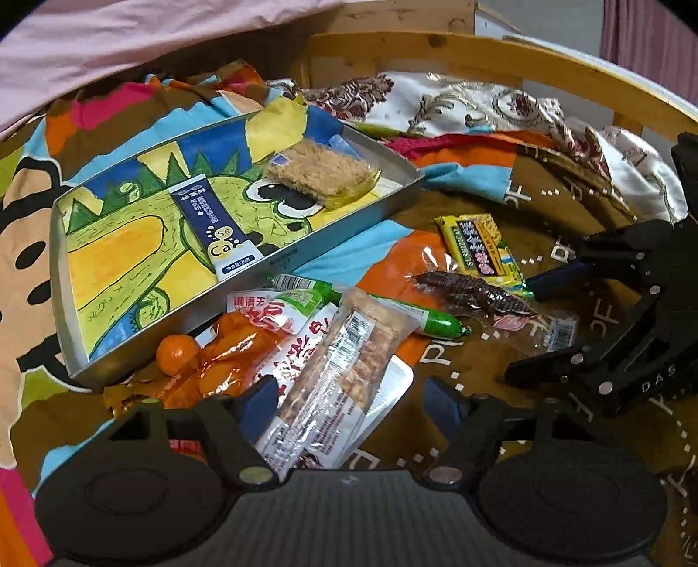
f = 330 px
farther from lens, the spot at (307, 137) or the grey metal tray at (349, 220): spot at (307, 137)
line length the spot at (184, 299) to the grey metal tray at (349, 220) (centimetres): 14.8
lens-to-spot at (347, 339) distance (centimetres): 16.7
distance the spot at (138, 312) to the spot at (347, 339) (centimetres): 17.9
